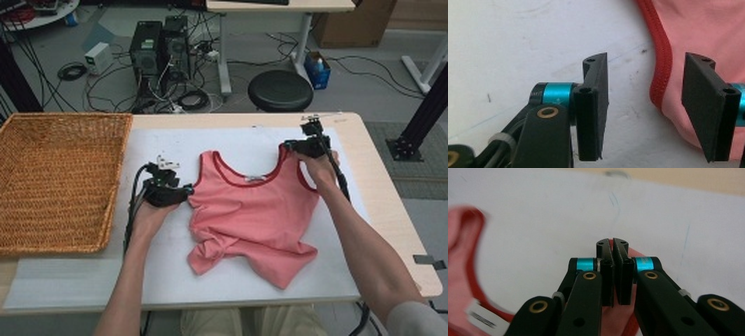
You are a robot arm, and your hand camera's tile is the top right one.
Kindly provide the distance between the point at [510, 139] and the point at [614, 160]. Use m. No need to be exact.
0.07 m

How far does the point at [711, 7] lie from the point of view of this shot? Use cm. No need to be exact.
Around 15 cm.

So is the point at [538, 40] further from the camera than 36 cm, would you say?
Nope

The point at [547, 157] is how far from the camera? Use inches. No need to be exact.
The point at [547, 157] sits about 2 in away.

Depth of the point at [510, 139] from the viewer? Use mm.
74 mm.

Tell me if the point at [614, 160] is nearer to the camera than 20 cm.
Yep

